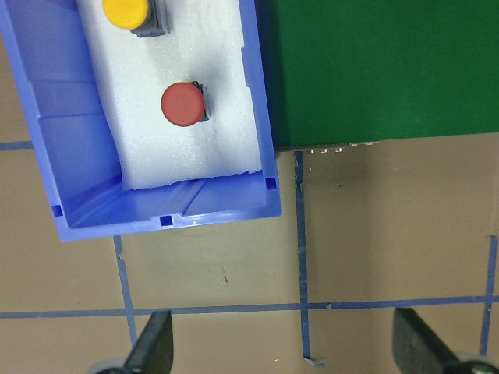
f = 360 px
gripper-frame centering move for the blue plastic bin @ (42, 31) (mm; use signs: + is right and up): (-197, 177)
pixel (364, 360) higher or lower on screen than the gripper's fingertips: lower
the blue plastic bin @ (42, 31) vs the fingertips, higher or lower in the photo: higher
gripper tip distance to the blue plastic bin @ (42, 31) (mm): 318
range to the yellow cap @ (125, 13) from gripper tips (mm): 272
